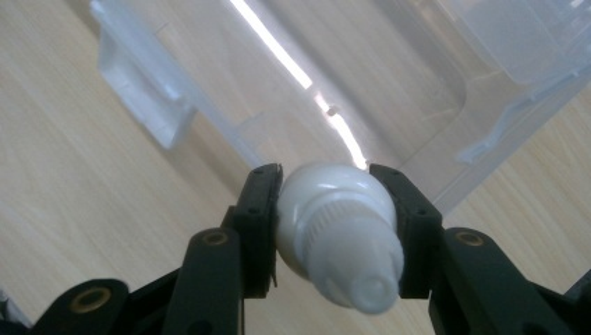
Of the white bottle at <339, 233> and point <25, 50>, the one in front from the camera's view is the white bottle at <339, 233>.
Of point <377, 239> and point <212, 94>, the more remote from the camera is point <212, 94>.
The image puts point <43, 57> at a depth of 23.6 centimetres.
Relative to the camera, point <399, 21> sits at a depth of 25.5 centimetres.
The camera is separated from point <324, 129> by 25.0 centimetres.
